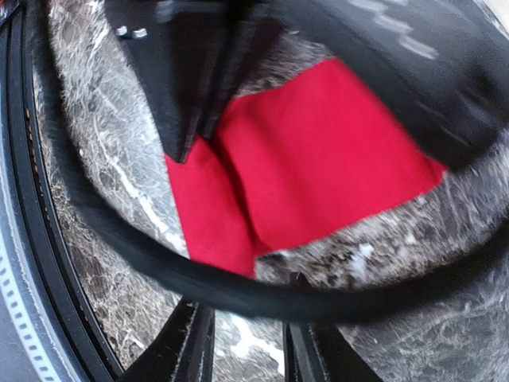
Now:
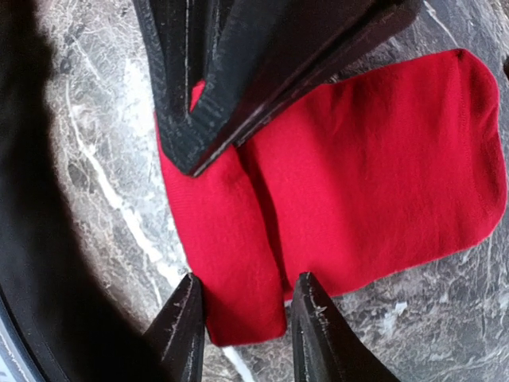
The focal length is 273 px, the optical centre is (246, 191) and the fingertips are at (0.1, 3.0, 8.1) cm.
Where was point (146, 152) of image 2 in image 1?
[152, 155]
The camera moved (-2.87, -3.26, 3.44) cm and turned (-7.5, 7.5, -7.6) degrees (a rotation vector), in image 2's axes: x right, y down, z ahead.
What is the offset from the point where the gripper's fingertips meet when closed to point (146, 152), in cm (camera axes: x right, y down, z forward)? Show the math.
Match in image 1: (152, 155)
Lens distortion: small
With the camera's turn undone = (152, 155) rotated by (7.5, -7.5, 7.6) degrees = (115, 99)
Disparity in y = 99 - 152 = -53 px
Pixels from centre = 99 - 191 = -92 px
Depth = (focal length × move down - pixels from centre × move ahead) / disparity = (273 × (-3.26) - (-92) × 3.44) / (-53) = (-889.98 - (-316.48)) / (-53) = -573.5 / (-53) = 10.8 cm
Right of the camera ≈ -4.2 cm
Down from the camera ≈ -1.6 cm
From the fingertips = (right, down, depth) - fingertips = (-4.2, -1.6, 10.8) - (0.1, 3.0, 8.1) = (-4.3, -4.6, 2.7) cm
Between the fingers? no
